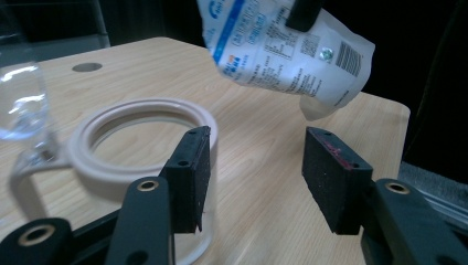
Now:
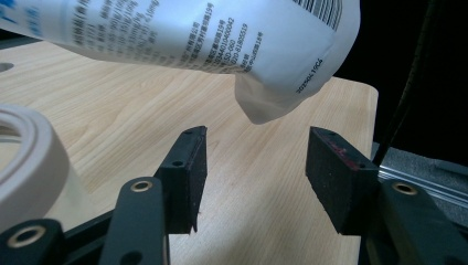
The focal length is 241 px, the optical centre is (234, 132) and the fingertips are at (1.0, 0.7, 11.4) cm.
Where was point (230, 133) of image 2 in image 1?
[285, 131]
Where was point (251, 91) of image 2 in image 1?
[310, 103]
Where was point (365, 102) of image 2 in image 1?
[398, 118]
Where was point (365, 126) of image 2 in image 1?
[396, 140]
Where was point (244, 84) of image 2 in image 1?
[306, 99]
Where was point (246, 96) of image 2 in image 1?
[307, 106]
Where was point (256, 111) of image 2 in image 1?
[310, 115]
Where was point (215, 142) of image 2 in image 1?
[272, 140]
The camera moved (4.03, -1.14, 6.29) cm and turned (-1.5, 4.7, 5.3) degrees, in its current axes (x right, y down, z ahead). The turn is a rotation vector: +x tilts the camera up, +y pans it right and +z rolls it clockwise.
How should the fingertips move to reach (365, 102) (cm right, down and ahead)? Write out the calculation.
Match in image 1: (398, 118)
Lens distortion: small
Without the rotation = (398, 118) rotated by (1.5, -4.7, -5.3) degrees = (369, 99)
Parallax in x = 369 − 365 = 4 px, too small to triangulate
Depth by eye ≈ 30.4 cm
Right of the camera ≈ 16.8 cm
Down from the camera ≈ -3.9 cm
From the fingertips = (right, down, depth) − fingertips = (16.8, -3.9, 30.4) − (1.0, 0.7, 11.4) = (15.8, -4.6, 19.0) cm
Is that point where the fingertips would close? no
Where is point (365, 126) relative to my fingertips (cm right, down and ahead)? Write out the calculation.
Match in image 1: (396, 140)
Lens distortion: small
Without the rotation = (396, 140) rotated by (1.5, -4.7, -5.3) degrees = (369, 120)
Parallax in y = 120 − 126 = -6 px, too small to triangulate
Depth by eye ≈ 26.1 cm
Right of the camera ≈ 14.4 cm
Down from the camera ≈ -0.7 cm
From the fingertips = (right, down, depth) − fingertips = (14.4, -0.7, 26.1) − (1.0, 0.7, 11.4) = (13.4, -1.4, 14.7) cm
Is that point where the fingertips would close? no
